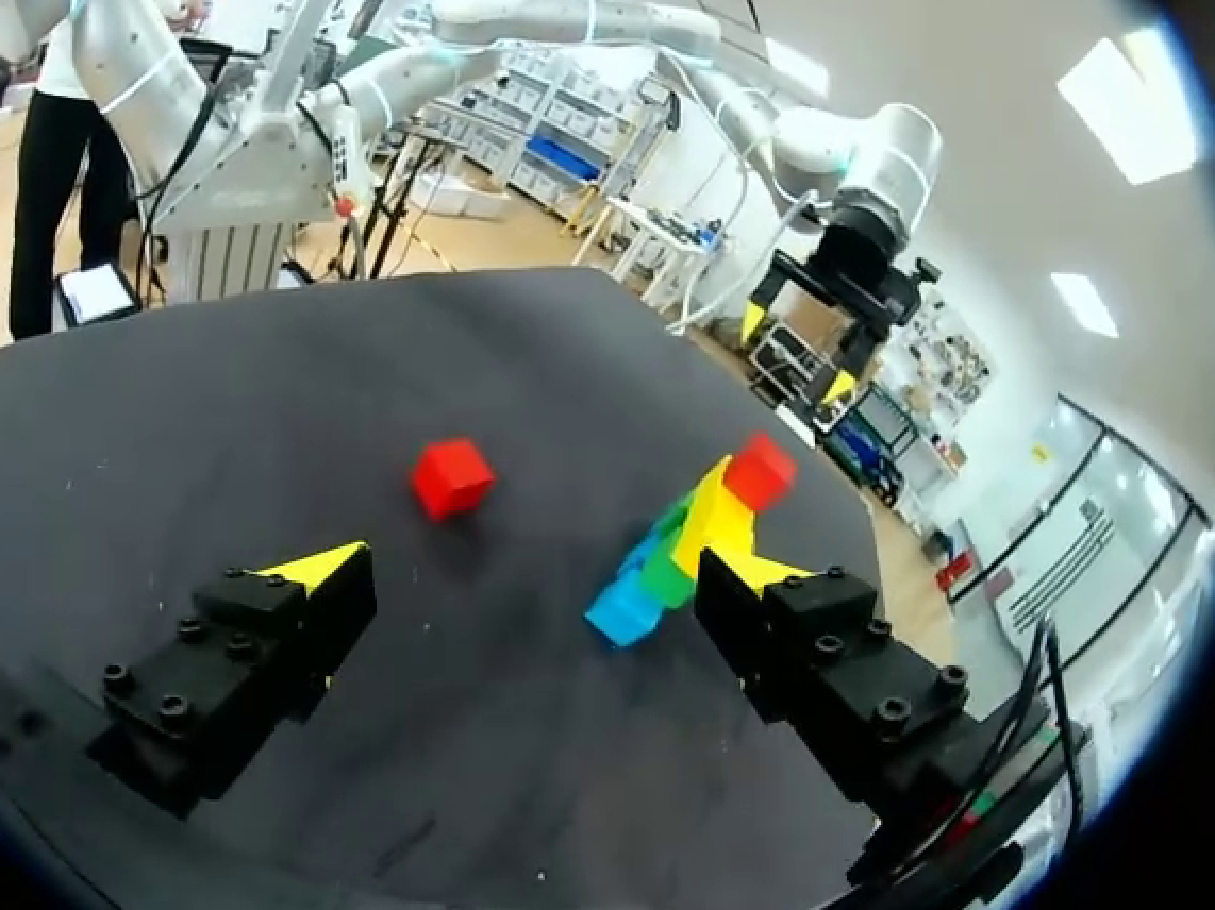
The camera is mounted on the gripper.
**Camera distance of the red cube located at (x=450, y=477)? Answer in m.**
About 0.234 metres

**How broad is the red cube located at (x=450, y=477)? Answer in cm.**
About 4.3 centimetres

